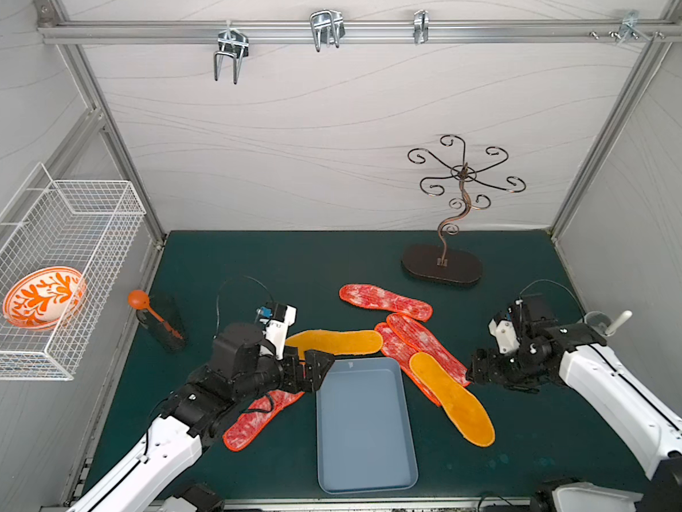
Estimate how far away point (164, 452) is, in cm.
50.4
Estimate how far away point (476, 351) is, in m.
0.79
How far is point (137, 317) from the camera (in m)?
0.89
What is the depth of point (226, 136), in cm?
104.5
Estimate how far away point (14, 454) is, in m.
0.70
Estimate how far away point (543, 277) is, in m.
1.15
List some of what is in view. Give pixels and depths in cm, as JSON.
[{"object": "red insole top", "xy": [359, 295], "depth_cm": 109.2}, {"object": "red insole under", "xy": [391, 347], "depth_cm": 99.5}, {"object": "white wire basket", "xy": [28, 305], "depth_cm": 65.8}, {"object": "orange patterned bowl", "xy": [42, 298], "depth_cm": 67.5}, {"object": "bronze scroll jewelry stand", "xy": [432, 261], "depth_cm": 115.4}, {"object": "aluminium top rail", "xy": [50, 32], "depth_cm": 79.0}]
